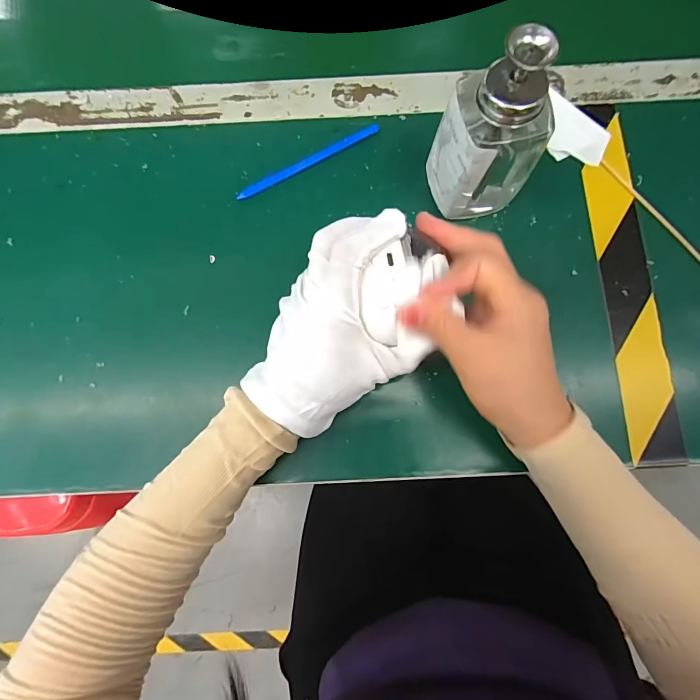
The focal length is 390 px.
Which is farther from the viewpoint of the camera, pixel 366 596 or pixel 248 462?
pixel 366 596

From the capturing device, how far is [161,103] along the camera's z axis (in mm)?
341

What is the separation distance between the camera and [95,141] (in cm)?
33.5

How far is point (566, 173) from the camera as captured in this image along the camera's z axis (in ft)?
1.055

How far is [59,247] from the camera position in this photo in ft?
1.030

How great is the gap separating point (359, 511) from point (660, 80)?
0.535 meters

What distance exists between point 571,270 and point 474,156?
131 millimetres

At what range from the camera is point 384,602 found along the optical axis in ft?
1.478

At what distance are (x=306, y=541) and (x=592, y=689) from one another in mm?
301

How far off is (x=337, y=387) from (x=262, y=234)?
0.155 m

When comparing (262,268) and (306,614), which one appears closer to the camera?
(262,268)

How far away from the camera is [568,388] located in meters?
0.288

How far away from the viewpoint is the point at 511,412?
0.681 ft

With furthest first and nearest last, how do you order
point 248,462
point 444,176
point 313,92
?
point 313,92 > point 444,176 > point 248,462

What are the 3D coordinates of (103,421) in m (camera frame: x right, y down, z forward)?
(-0.183, 0.053, 0.287)

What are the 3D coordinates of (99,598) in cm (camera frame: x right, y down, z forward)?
(-13.9, 13.7, 21.4)

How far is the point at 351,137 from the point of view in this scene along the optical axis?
12.89 inches

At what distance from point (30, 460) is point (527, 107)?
1.344 feet

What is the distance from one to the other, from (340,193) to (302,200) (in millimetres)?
33

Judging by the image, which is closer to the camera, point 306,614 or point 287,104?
point 287,104

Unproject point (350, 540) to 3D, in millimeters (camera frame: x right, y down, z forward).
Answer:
(0, 236, 479)

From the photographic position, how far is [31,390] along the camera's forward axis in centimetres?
29.4

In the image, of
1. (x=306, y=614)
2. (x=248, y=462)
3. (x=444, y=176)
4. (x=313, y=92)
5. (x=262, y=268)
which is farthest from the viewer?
(x=306, y=614)
